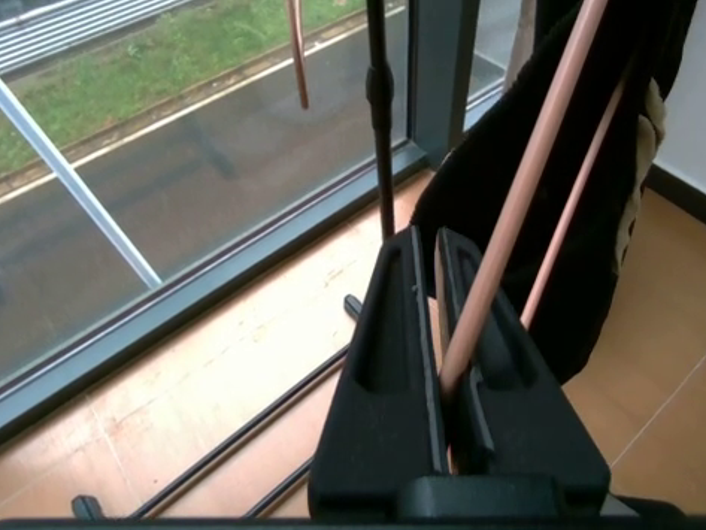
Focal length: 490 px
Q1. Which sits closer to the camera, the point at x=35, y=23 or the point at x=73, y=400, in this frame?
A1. The point at x=35, y=23

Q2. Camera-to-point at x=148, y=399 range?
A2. About 1.24 metres

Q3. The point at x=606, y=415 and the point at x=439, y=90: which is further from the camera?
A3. The point at x=439, y=90

